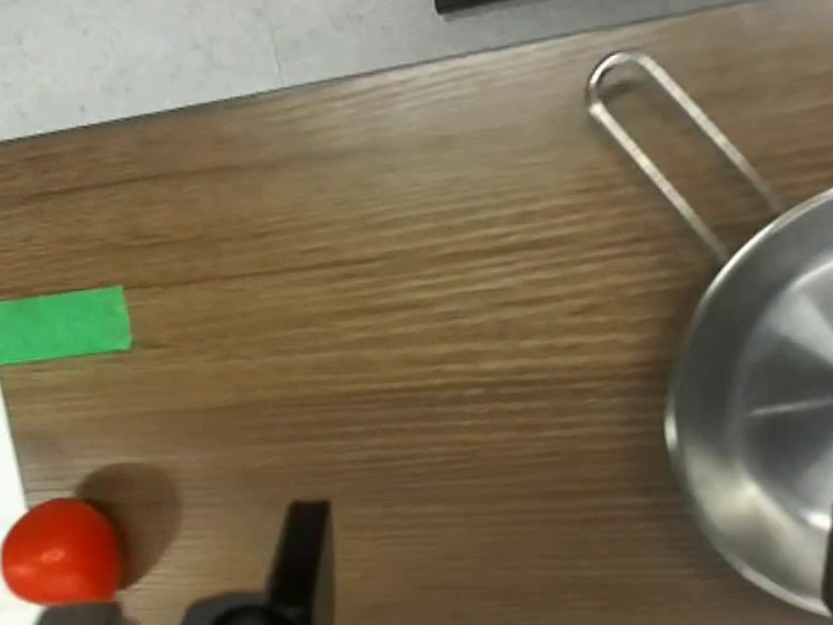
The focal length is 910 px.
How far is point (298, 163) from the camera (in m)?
0.312
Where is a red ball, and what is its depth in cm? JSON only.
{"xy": [58, 548], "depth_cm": 33.3}
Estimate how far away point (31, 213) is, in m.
0.332
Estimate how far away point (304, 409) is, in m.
0.330
